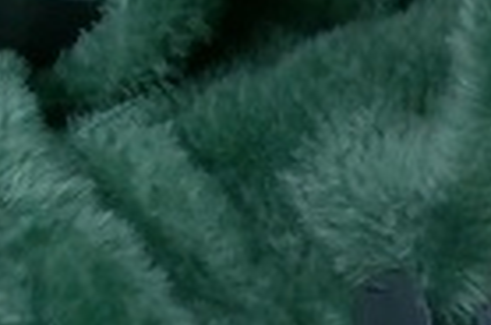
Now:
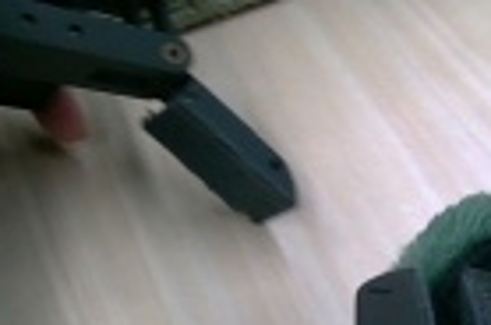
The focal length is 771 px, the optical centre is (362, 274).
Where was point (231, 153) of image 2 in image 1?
out of view
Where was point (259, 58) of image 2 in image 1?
out of view
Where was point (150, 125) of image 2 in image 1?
out of view
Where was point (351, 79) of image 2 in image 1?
out of view
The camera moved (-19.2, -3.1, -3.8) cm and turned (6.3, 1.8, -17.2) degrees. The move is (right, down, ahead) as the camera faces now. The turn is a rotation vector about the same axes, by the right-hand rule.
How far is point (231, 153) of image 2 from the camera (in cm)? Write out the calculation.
Match in image 1: out of view, so can't triangulate
Estimated depth ≈ 19.4 cm
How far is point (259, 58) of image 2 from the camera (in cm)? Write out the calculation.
Match in image 1: out of view, so can't triangulate
Estimated depth ≈ 25.4 cm
